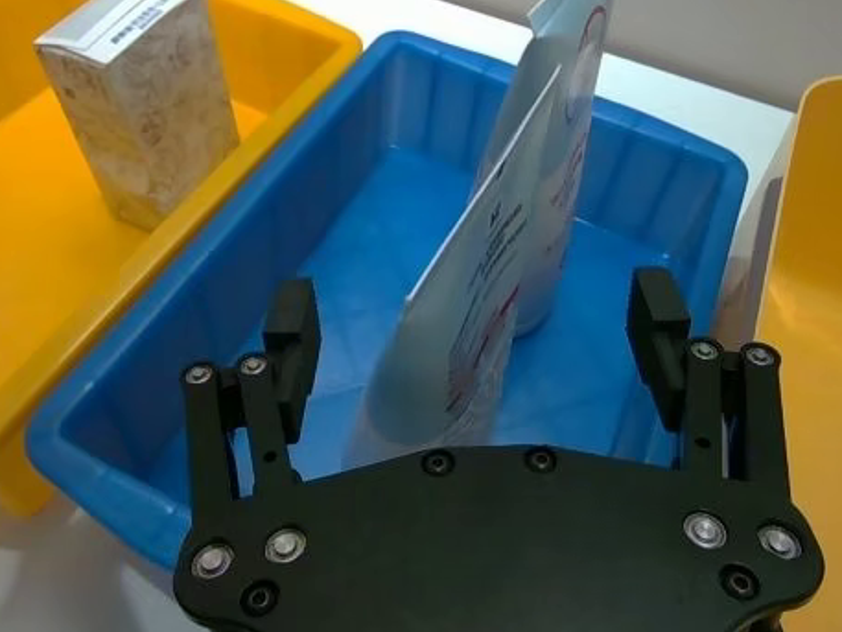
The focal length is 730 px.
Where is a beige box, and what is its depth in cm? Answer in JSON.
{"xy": [131, 63], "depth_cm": 26.4}
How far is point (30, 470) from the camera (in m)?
0.230
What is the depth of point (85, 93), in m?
0.269
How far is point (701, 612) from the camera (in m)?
0.094
